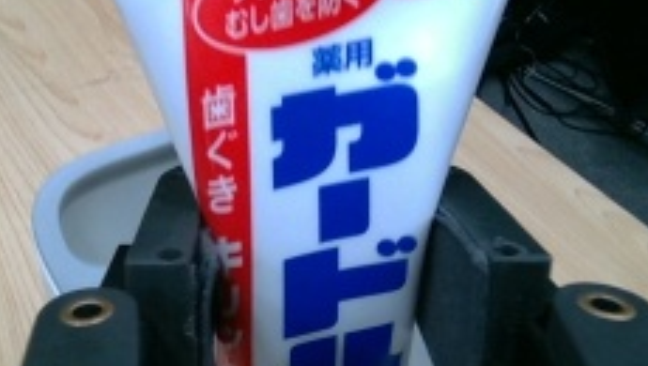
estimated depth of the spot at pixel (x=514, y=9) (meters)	1.73
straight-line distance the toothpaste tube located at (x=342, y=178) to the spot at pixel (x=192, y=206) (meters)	0.02
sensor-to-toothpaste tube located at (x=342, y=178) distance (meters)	0.08
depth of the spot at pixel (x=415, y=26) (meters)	0.07
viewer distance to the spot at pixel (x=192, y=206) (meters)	0.08
